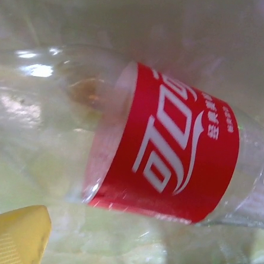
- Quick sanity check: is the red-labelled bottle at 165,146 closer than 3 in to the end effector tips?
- yes
